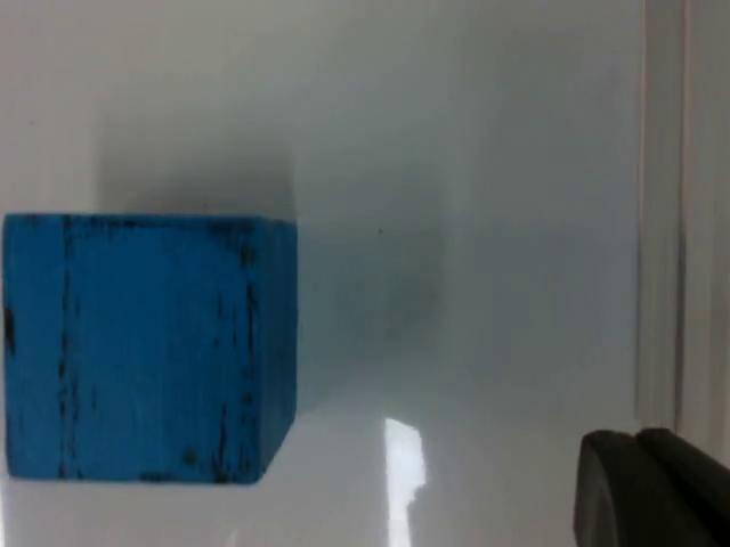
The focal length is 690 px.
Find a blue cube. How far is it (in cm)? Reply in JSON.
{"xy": [149, 348], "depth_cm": 13.9}
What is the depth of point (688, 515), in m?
0.087
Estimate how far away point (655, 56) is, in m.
0.180
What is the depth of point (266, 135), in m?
0.188
